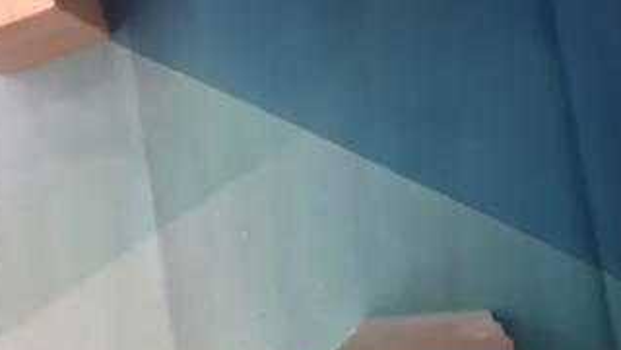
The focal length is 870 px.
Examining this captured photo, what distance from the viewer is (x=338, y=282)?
0.421 meters

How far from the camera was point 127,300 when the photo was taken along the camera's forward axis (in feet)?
1.439

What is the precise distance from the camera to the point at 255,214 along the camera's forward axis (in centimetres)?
43.0

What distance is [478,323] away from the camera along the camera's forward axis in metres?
0.355

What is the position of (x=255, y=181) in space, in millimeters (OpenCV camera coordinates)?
(-26, 3, 431)

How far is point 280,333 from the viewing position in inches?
16.73

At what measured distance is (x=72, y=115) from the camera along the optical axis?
44.9cm

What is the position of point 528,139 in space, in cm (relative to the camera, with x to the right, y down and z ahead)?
(10.4, -1.7, 40.9)

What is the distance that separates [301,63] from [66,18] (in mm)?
106

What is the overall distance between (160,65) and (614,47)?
0.726 feet

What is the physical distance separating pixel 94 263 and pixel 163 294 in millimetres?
37

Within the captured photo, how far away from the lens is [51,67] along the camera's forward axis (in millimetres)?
452

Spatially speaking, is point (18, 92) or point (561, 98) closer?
point (561, 98)

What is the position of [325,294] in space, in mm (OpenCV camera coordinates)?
(7, 57, 422)

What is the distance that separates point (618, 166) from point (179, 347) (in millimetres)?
226

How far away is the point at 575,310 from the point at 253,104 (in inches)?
7.22

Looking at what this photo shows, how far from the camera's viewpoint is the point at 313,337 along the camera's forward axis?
42.2 centimetres

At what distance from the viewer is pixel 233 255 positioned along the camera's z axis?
1.414 feet

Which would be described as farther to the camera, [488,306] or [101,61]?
[101,61]

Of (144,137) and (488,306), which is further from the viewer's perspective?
(144,137)

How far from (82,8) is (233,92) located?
7.8 centimetres
